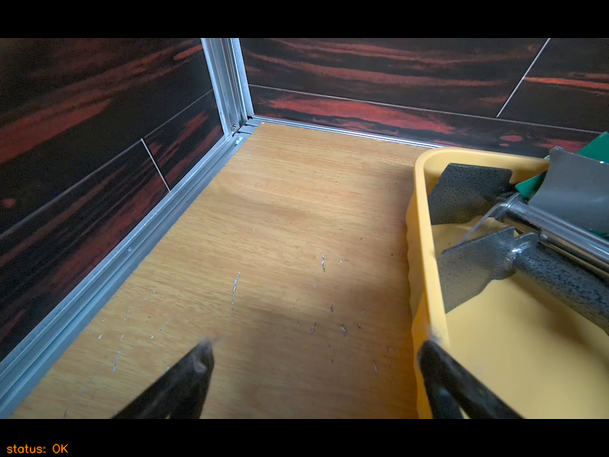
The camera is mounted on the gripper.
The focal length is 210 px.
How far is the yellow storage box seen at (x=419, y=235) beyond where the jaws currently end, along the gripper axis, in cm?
8.1
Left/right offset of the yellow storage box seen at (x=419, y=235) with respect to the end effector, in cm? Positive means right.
8.2
